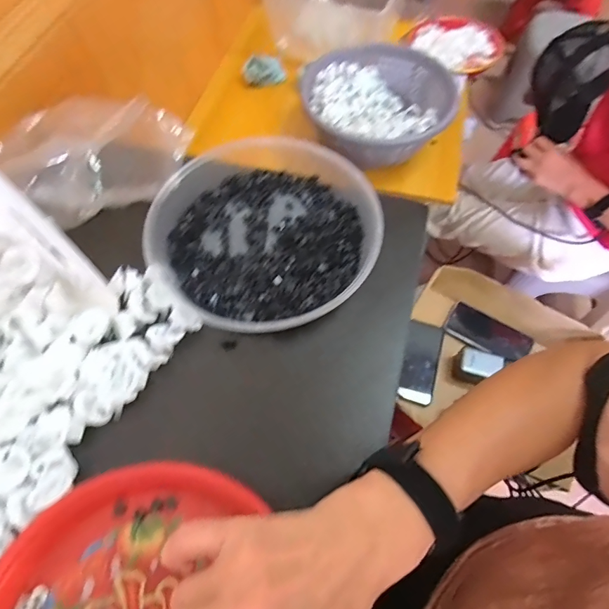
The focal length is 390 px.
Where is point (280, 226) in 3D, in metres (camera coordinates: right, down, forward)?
(-0.026, -0.085, 0.432)

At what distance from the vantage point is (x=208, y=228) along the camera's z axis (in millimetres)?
430

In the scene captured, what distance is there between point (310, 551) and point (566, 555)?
23.4cm

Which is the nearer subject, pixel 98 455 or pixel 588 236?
pixel 98 455

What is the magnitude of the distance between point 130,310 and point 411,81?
2.651ft

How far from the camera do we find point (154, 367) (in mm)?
356

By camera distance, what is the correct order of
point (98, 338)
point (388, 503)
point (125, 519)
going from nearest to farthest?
point (388, 503) → point (125, 519) → point (98, 338)

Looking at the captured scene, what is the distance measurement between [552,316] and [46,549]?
84.5cm

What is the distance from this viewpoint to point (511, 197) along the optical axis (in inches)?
41.52

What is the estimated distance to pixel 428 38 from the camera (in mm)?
1032

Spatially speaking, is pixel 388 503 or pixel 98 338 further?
pixel 98 338

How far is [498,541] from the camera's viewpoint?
35.7cm

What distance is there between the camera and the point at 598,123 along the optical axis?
0.78 m

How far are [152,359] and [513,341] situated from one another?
722 mm

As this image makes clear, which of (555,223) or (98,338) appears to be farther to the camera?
(555,223)

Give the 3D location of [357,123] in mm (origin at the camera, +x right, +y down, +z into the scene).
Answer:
(102, -348, 766)

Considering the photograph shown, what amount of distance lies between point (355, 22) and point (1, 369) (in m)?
1.07

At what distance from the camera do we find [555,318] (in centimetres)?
77.0

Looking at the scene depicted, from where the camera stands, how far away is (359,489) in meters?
0.23

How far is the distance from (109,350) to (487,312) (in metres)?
0.73

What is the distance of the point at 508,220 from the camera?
36.67 inches

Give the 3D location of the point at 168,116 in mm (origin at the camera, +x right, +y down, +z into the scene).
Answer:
(-150, -207, 436)

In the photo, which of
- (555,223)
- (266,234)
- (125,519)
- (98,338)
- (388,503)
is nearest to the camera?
(388,503)
